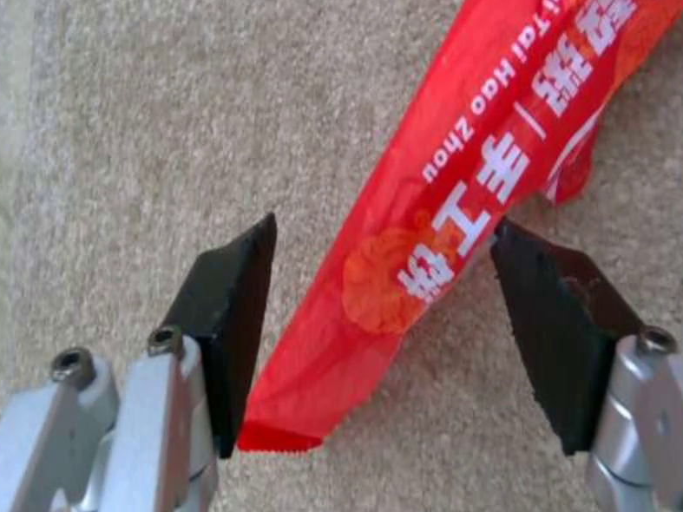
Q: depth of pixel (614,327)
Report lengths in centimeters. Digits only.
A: 8.2
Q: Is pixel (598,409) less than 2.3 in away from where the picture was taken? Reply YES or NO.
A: NO
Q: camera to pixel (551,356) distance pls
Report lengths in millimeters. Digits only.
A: 98
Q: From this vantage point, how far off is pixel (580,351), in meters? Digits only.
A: 0.087
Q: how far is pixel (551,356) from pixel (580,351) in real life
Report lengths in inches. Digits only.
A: 0.5
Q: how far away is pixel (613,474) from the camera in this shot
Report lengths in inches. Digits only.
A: 3.3
